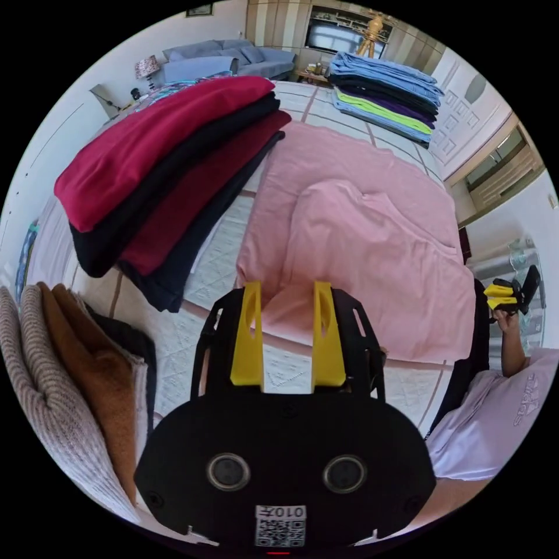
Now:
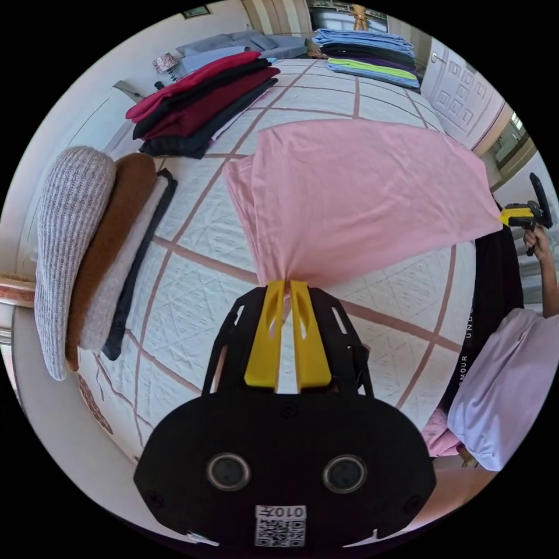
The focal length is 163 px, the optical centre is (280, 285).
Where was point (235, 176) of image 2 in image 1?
hidden
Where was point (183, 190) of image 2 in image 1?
[170, 365]
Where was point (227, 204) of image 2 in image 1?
hidden
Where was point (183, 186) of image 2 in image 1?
[166, 357]
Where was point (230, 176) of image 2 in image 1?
hidden
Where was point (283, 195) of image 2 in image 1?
hidden
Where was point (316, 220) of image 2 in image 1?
hidden
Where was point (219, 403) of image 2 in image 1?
on the gripper
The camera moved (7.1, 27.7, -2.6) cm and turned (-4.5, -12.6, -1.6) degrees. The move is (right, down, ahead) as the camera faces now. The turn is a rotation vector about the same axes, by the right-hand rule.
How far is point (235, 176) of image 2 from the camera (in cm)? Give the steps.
In image 1: hidden, so can't triangulate
Depth by eye ~ 23.6 cm
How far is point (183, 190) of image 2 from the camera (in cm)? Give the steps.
In image 1: (170, 365)
Lens distortion: too large to triangulate
Depth by eye ~ 25.0 cm
